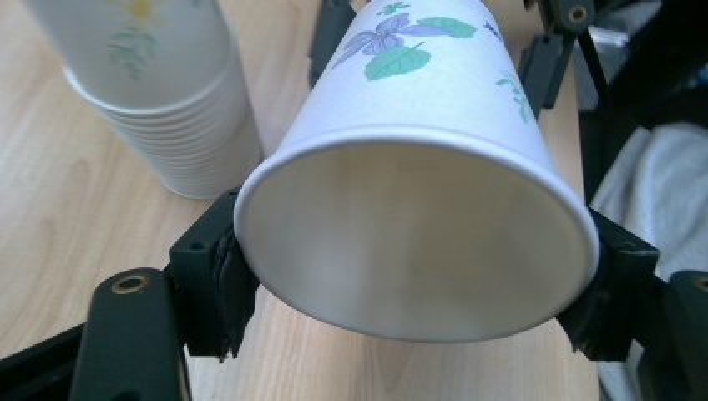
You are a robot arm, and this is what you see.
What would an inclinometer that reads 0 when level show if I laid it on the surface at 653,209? 26 deg
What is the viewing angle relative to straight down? 23 deg
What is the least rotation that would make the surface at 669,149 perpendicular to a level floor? 83 deg
